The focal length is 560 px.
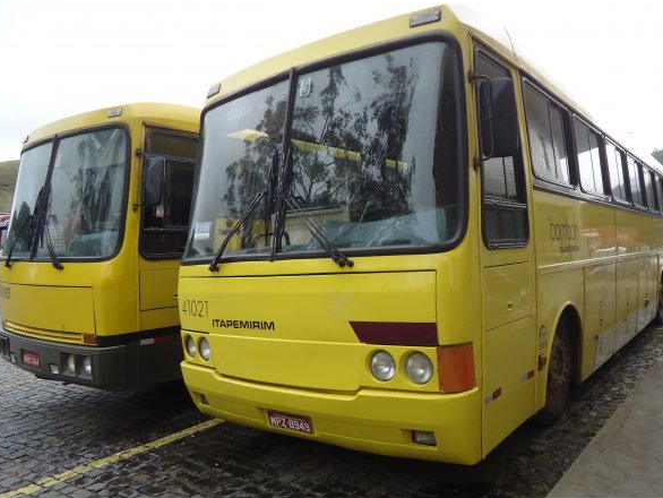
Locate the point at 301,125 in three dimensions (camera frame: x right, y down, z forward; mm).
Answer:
(-204, -843, 3825)

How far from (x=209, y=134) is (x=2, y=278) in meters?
3.12

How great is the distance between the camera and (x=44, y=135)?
5.89m

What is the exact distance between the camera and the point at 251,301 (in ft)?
12.4

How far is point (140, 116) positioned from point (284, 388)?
316 centimetres

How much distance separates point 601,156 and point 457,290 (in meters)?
4.38

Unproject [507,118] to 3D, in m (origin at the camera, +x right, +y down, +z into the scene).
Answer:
(1.03, -0.76, 3.27)

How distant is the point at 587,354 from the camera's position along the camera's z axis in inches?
208

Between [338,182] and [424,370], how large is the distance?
1.29 metres

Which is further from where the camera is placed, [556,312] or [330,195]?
[556,312]

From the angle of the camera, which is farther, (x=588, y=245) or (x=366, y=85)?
(x=588, y=245)

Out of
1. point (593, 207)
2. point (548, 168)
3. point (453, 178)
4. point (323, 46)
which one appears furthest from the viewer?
point (593, 207)

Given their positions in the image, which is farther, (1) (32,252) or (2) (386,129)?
(1) (32,252)

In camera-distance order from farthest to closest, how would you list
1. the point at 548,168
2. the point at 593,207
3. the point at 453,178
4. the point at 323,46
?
the point at 593,207, the point at 548,168, the point at 323,46, the point at 453,178

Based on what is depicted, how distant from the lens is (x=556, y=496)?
3340mm

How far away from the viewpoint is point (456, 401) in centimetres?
306

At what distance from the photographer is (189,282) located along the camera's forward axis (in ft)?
14.1

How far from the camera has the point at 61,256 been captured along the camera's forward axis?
210 inches

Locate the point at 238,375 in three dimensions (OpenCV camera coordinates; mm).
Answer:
(-652, 882, 3909)

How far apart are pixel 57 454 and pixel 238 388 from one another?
201cm

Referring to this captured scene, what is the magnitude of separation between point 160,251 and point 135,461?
1924mm

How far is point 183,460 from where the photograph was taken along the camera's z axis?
4474 mm

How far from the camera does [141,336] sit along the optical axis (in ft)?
17.1
